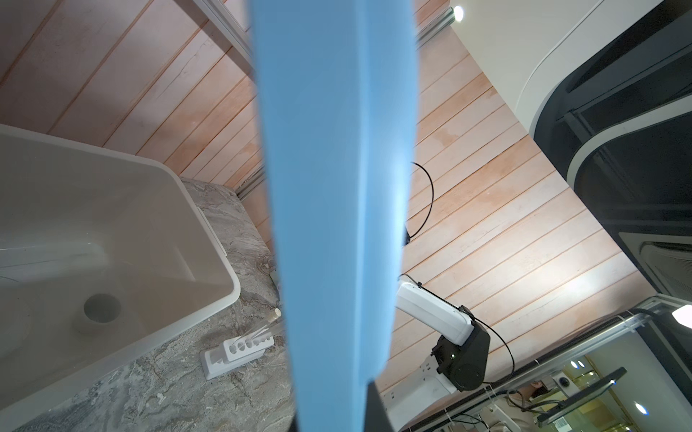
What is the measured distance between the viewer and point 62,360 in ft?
0.96

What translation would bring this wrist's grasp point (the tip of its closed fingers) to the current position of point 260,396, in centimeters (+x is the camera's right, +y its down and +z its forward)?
(-16.3, 28.9, 41.4)

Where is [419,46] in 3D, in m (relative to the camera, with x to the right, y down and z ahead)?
(0.278, -0.570, 0.834)

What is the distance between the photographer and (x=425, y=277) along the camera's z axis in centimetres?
85.7

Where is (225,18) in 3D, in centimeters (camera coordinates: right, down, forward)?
(-18.2, -30.7, 38.8)

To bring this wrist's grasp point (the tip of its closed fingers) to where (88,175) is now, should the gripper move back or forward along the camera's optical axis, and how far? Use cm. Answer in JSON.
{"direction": "forward", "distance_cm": 21.6}

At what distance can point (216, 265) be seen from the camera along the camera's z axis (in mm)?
372

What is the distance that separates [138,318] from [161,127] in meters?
0.37

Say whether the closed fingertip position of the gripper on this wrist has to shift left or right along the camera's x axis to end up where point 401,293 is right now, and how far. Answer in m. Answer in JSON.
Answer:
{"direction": "right", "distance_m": 0.120}

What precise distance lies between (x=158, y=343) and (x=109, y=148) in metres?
0.46

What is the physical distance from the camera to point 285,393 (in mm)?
570

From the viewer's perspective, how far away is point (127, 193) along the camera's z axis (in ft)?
1.21

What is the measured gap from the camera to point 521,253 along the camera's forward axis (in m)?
0.80

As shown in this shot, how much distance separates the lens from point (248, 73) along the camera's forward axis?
22.09 inches

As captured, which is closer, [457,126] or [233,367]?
[233,367]

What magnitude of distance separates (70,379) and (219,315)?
1.252ft

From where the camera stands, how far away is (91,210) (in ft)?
1.15

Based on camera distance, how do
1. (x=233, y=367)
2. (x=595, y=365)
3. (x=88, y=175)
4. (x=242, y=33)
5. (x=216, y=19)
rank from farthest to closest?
(x=595, y=365) → (x=233, y=367) → (x=242, y=33) → (x=216, y=19) → (x=88, y=175)

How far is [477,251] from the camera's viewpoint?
0.83 m

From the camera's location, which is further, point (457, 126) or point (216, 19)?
point (457, 126)

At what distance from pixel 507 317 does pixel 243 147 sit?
1.01 m

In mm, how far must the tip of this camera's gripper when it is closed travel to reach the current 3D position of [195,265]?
359

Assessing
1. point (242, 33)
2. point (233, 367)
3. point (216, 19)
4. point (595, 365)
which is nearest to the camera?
point (216, 19)

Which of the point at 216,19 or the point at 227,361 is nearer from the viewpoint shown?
the point at 216,19

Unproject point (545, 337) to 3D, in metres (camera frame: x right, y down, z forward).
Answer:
(0.669, 0.344, 0.779)

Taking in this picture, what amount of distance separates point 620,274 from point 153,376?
1199mm

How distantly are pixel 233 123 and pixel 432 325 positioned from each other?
66.6 centimetres
